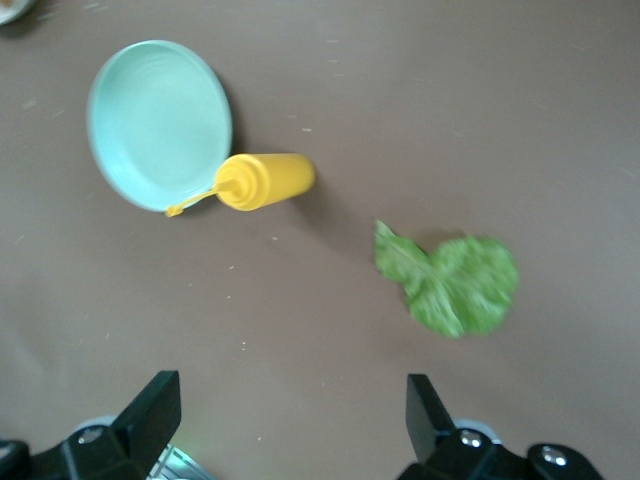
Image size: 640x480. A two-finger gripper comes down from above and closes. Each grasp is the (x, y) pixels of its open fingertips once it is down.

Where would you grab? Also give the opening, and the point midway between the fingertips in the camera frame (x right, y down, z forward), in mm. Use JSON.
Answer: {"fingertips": [[201, 162], [292, 197]], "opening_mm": 88, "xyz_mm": [-64, -52, 325]}

